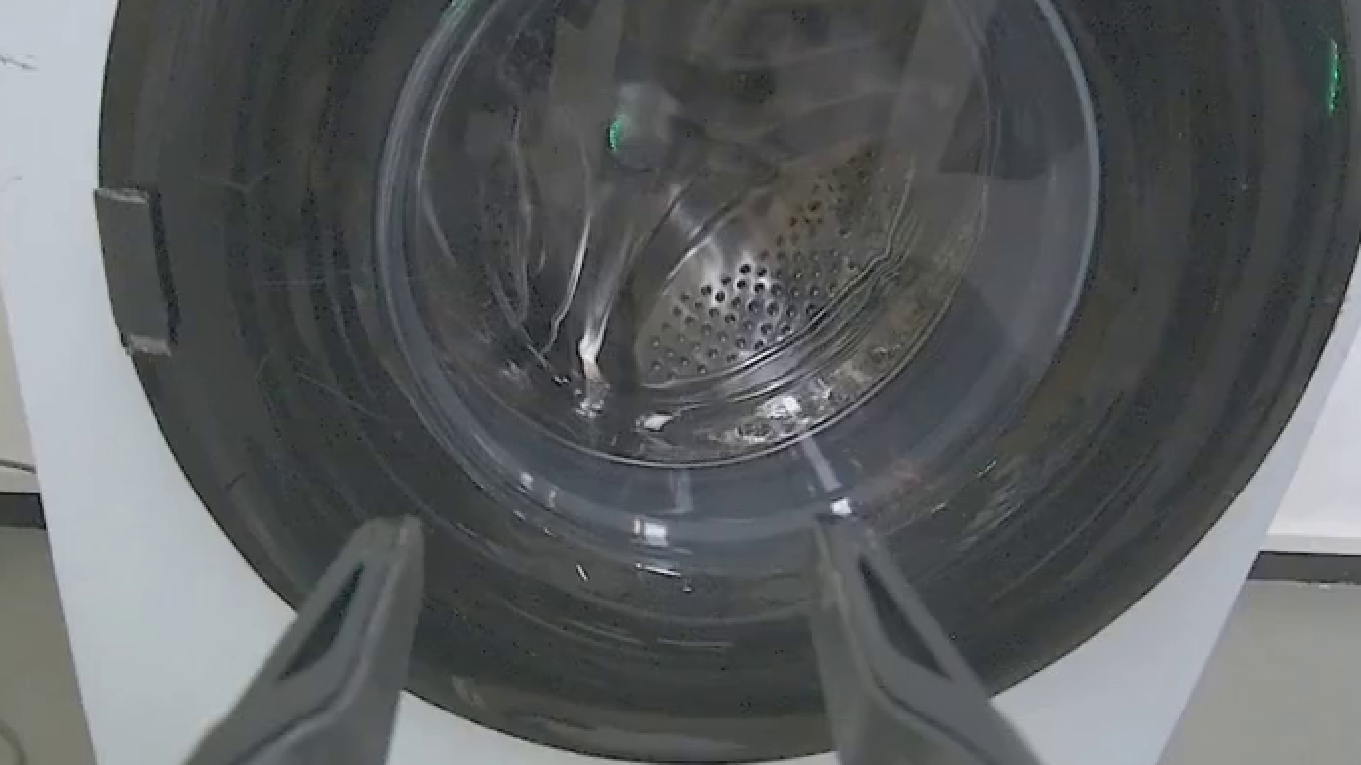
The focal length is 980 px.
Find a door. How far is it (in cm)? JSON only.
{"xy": [1195, 298], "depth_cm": 40.6}
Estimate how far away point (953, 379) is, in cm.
49.0
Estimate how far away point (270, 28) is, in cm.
33.7
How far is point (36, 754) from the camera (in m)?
0.772
